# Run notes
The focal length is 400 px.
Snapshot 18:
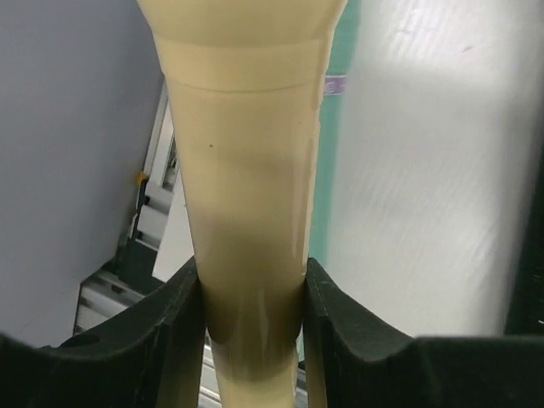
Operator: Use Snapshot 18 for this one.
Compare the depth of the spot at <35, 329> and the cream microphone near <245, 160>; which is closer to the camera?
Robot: the cream microphone near <245, 160>
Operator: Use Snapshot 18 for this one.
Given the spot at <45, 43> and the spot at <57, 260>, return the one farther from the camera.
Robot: the spot at <57, 260>
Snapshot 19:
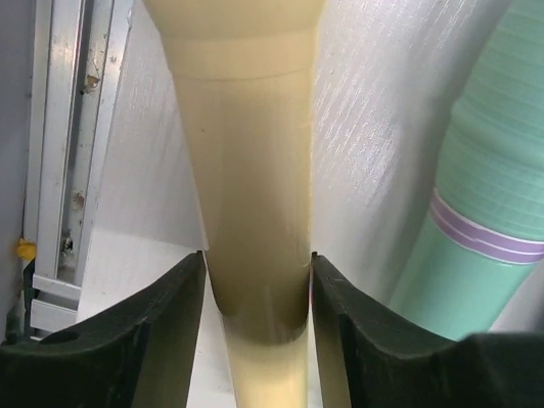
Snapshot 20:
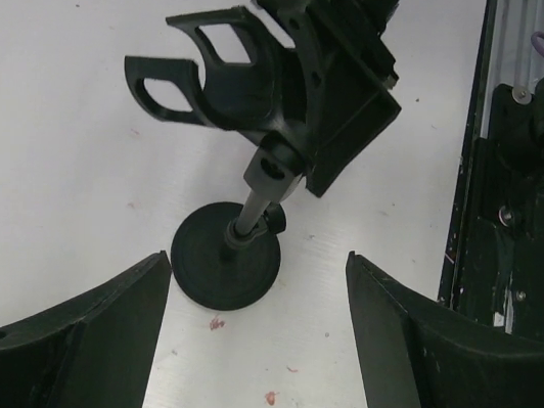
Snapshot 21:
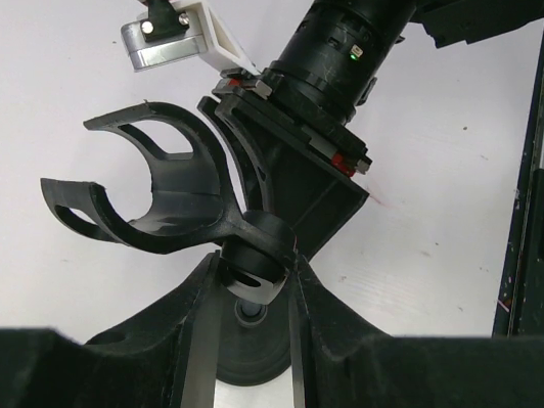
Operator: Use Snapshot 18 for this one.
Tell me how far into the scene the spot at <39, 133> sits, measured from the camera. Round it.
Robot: 19cm
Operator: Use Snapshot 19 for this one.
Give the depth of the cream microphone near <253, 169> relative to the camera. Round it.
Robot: 10cm
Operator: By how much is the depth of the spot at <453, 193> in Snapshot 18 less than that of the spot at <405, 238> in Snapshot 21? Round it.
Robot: 21cm
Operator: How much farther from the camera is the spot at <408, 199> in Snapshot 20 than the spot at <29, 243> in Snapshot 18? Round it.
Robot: 27cm
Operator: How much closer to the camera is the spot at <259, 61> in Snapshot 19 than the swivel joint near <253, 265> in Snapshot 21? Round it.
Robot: 4cm
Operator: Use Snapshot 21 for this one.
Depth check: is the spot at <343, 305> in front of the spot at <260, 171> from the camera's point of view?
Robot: yes
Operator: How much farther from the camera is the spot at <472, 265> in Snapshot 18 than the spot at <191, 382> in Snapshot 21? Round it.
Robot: 15cm
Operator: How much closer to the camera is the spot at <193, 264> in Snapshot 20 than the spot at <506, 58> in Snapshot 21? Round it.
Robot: 11cm
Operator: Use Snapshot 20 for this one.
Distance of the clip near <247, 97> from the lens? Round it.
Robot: 14cm
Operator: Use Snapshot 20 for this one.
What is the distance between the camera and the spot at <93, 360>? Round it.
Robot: 9cm
